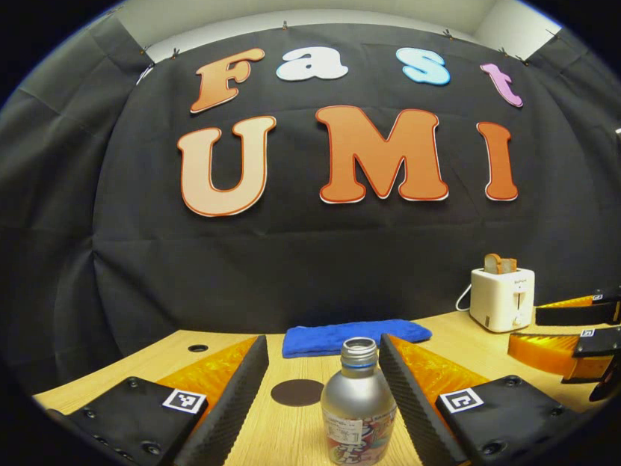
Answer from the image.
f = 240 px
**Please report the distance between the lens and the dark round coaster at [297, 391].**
around 12 inches

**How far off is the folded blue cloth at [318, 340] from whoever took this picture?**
around 20 inches

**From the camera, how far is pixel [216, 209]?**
around 26 inches

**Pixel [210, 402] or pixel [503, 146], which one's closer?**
pixel [210, 402]

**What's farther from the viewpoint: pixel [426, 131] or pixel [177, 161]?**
pixel [177, 161]

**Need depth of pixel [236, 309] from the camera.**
around 26 inches

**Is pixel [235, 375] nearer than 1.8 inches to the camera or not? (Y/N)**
N

